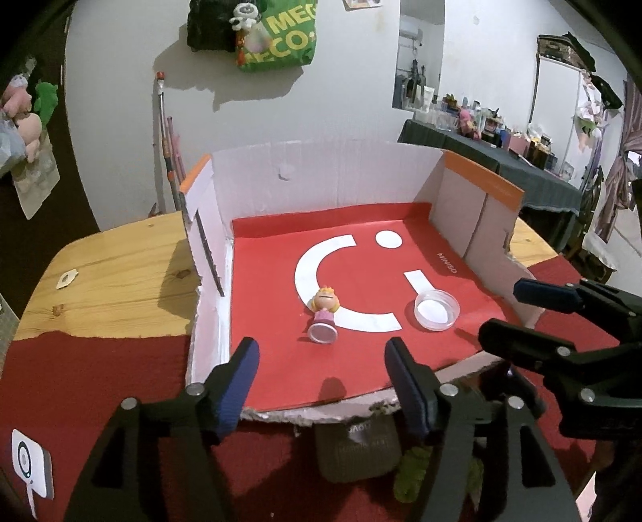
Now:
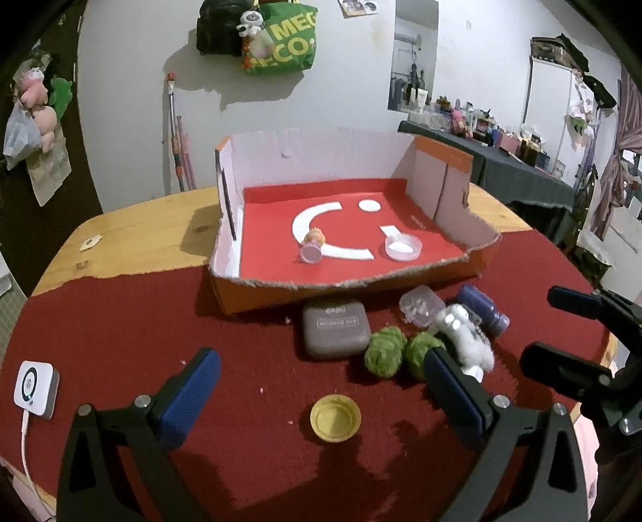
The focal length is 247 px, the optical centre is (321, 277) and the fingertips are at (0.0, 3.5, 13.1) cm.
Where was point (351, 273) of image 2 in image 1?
[375, 357]
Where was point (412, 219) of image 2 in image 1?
[440, 259]
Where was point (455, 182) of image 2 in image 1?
[496, 219]
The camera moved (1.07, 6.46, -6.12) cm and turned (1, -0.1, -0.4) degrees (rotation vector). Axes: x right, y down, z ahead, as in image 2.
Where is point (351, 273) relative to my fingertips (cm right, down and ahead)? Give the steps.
Same point in image 1: (375, 357)
Lens distortion: small
Without the rotation = (375, 357) rotated by (-1, 0.1, 0.4) degrees = (375, 362)
Disparity in y = 362 − 273 = 89 px
Pixels from centre = 362 − 277 = 85 px
Depth = (focal length × move down − pixels from centre × move ahead) ÷ disparity = (247 × 6.46 − 85 × (-6.12)) ÷ 89 = (1595.62 − (-520.2)) ÷ 89 = 2115.82 ÷ 89 = 23.8 cm
Right of the camera = (x − centre x) × depth ÷ focal length = (351 − 321) × 23.8 ÷ 247 = 2.9 cm
Down from the camera = (y − centre y) × depth ÷ focal length = (273 − 277) × 23.8 ÷ 247 = -0.4 cm
Offset = (right, down, depth) − fingertips = (2.9, -0.4, 23.8) − (0.0, 3.5, 13.1) = (2.9, -3.9, 10.7) cm
If I closed now, would that point be between the fingertips? no
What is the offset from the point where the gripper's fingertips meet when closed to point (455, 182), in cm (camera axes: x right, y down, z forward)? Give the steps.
Same point in image 1: (496, 219)
Lens distortion: too large to triangulate
Estimated depth ≈ 26.4 cm
Right of the camera ≈ 17.0 cm
Down from the camera ≈ -12.0 cm
Offset = (right, down, depth) − fingertips = (17.0, -12.0, 26.4) − (0.0, 3.5, 13.1) = (17.0, -15.5, 13.3) cm
If I closed now, would that point be between the fingertips? no
